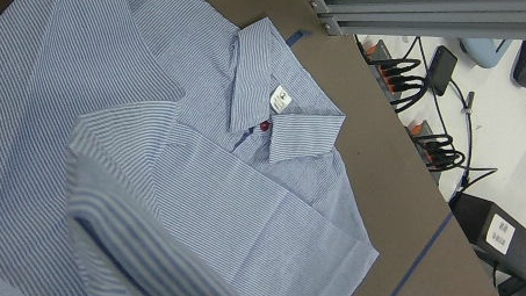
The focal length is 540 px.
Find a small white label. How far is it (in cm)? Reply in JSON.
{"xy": [499, 233], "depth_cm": 93.8}
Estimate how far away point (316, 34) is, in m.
0.627
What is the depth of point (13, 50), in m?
0.454
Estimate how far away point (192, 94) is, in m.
0.548
